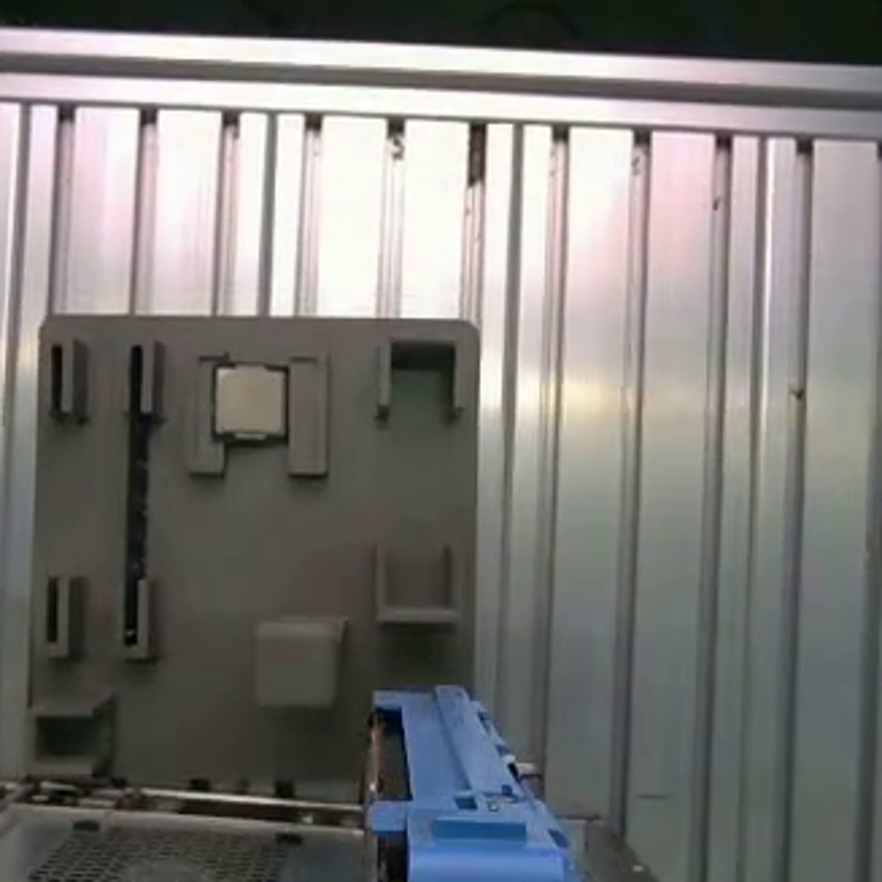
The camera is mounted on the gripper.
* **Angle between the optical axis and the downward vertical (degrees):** 7°
